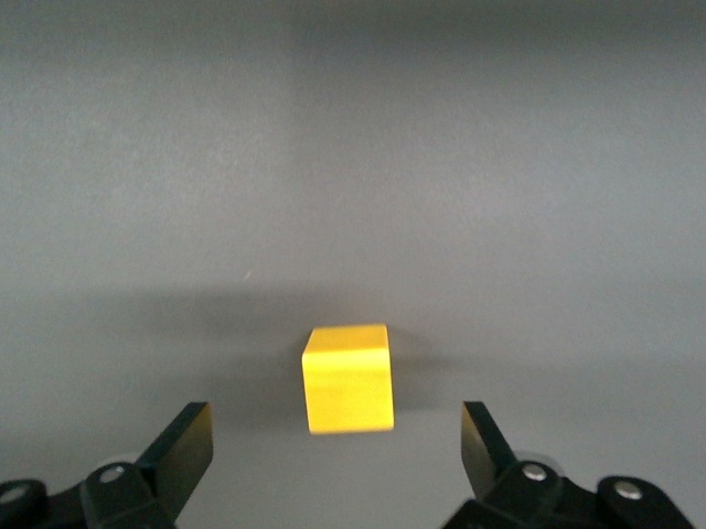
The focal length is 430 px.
**Question:** What's the camera's distance to pixel <543, 197> (centimetres)? Just the number.
**Answer:** 27.6

**Question:** Judging from the image, how far is the block at <349, 378> from pixel <194, 291> (centimetres)? Just the number.
**Answer:** 12.4

**Question:** what is distance of pixel <546, 45> to the camera
Give it in centimetres. Just the number.
**Answer:** 26.5

